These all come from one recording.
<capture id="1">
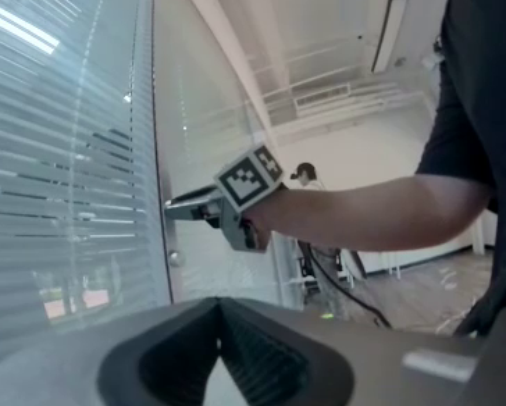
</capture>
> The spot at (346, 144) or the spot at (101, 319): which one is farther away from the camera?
The spot at (346, 144).
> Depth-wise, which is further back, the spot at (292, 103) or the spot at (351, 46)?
The spot at (292, 103).
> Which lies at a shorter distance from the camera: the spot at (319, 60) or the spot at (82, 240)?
The nearer one is the spot at (82, 240).
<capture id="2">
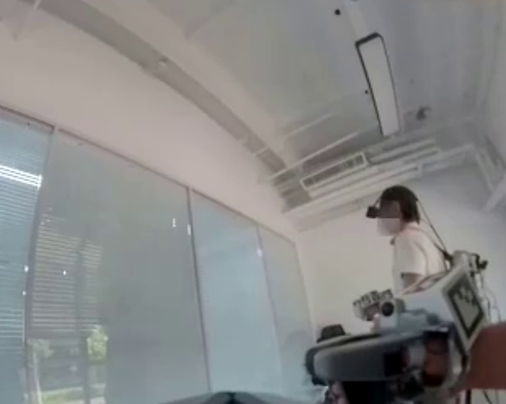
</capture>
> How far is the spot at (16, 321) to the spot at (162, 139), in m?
~1.61 metres
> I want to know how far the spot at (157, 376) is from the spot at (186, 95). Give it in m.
Roughly 2.40 metres in a straight line.
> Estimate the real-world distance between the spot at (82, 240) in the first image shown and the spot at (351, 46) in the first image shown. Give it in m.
Estimated: 3.45 metres.
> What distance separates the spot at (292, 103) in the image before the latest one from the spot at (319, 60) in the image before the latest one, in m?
Just about 0.79 metres.
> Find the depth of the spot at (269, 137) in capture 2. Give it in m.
About 3.04 metres from the camera.
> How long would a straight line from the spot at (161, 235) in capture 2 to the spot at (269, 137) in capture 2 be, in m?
Somewhere around 2.02 metres.
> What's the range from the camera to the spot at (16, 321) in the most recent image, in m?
0.60 metres, roughly.
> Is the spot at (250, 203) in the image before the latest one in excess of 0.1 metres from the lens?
yes
